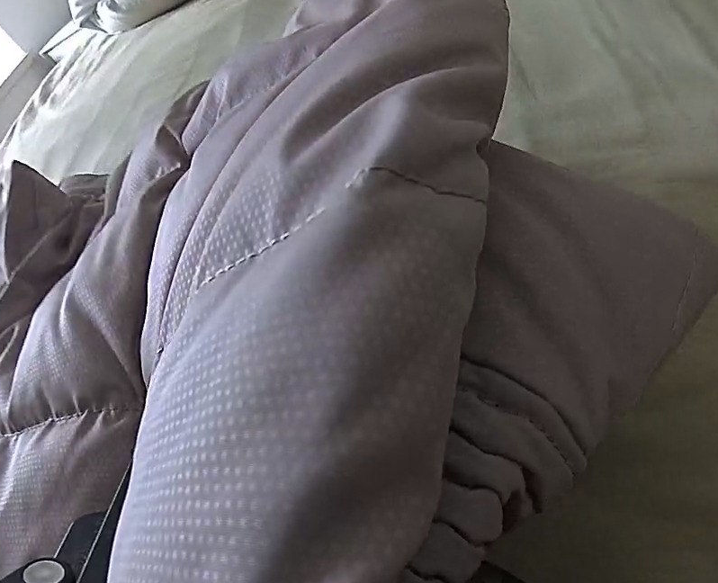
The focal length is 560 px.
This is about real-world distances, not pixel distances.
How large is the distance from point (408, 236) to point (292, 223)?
0.019 m

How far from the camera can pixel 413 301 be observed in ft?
0.235

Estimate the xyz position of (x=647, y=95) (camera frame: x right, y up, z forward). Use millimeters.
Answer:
(159, 105, 258)

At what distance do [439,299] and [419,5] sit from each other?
65mm

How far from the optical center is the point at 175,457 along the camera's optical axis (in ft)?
0.237

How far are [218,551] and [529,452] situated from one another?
5.2 cm

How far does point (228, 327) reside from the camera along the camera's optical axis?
0.077 metres

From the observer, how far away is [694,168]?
0.724 ft

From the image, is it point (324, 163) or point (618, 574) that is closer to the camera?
point (324, 163)

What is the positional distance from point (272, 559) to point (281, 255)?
0.042 meters

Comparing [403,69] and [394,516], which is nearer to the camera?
[394,516]

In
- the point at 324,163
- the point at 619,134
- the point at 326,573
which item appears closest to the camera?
the point at 326,573

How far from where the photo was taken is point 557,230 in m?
0.101

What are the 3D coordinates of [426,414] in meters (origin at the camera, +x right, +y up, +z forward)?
(0.009, -0.015, 0.069)

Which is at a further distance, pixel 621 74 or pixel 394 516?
pixel 621 74

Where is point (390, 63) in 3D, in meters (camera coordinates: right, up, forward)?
(0.007, 0.042, 0.096)

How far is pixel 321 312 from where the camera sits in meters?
0.071

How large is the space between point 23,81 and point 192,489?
1903 millimetres

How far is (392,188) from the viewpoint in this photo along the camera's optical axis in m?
0.077

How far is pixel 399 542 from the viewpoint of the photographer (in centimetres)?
6.1

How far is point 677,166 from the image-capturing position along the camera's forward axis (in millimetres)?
226

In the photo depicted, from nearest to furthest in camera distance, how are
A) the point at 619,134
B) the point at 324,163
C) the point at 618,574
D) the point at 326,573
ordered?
the point at 326,573
the point at 324,163
the point at 618,574
the point at 619,134
